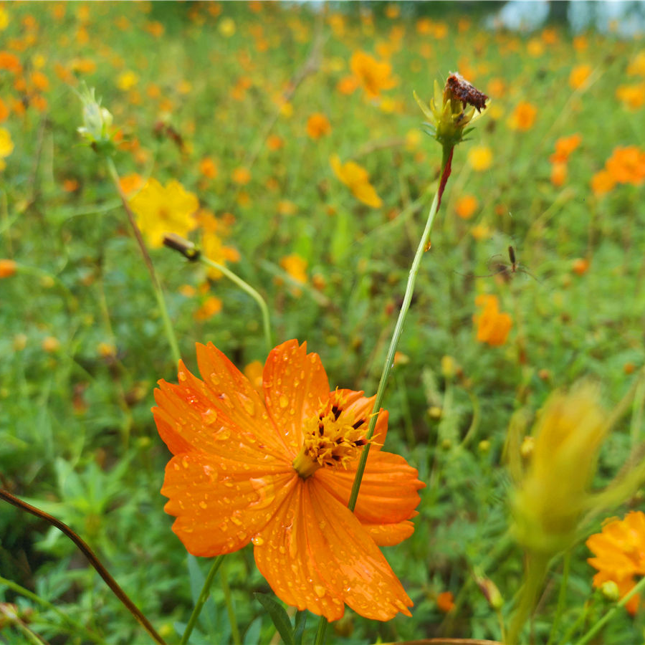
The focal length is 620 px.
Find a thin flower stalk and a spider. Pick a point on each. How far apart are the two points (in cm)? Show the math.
Thin flower stalk: pixel (147, 263), depth ≈ 14.3 cm
Spider: pixel (506, 266), depth ≈ 14.4 cm
Offset in the image plane ≈ 8.3 cm
Depth offset = 14.4 - 14.3 = 0.1 cm
Total distance = √(offset in the image plane² + depth offset²) = √(8.3² + 0.1²) = 8.3 cm
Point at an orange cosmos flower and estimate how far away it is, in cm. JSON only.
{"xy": [286, 480], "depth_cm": 11.2}
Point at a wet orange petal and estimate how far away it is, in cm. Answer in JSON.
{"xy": [222, 500], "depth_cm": 10.2}
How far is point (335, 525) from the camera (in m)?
0.112
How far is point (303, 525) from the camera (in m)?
0.110
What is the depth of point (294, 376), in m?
0.118
